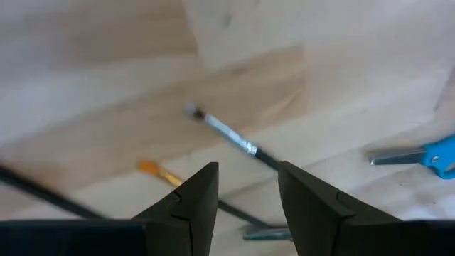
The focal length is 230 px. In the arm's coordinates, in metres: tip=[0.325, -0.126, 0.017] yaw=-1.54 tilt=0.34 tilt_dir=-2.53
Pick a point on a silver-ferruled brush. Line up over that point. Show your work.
Silver-ferruled brush: pixel (229, 135)
Where the gripper would land: (236, 132)
Gap right in the image ≈ -0.005 m
Gap up in the image ≈ -0.001 m
Image right, in the arm's axes = (cos(yaw), sin(yaw)) = (cos(-1.54), sin(-1.54)) = (0.031, -1.000)
Image up, in the arm's axes = (-sin(yaw), cos(yaw)) = (1.000, 0.031)
Move = gap right · image right + gap up · image up = -0.005 · (0.031, -1.000) + (-0.001) · (1.000, 0.031) = (-0.001, 0.005) m
Goal = tip + move = (0.325, -0.126) + (-0.001, 0.005) = (0.324, -0.121) m
Length of the move = √((-0.001)² + 0.005²) = 0.005 m
Lined up already (within 0.02 m)? 0.005 < 0.02, so yes
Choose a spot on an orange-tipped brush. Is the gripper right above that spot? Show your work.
Orange-tipped brush: pixel (159, 171)
Where the gripper would land: (236, 132)
Gap right in the image ≈ -0.048 m
Gap up in the image ≈ -0.022 m
Image right, in the arm's axes = (cos(yaw), sin(yaw)) = (cos(-1.54), sin(-1.54)) = (0.031, -1.000)
Image up, in the arm's axes = (-sin(yaw), cos(yaw)) = (1.000, 0.031)
Move = gap right · image right + gap up · image up = -0.048 · (0.031, -1.000) + (-0.022) · (1.000, 0.031) = (-0.023, 0.047) m
Goal = tip + move = (0.325, -0.126) + (-0.023, 0.047) = (0.302, -0.079) m
Length of the move = √((-0.023)² + 0.047²) = 0.052 m
Lined up (within 0.02 m)? 0.052 ≥ 0.02, so no
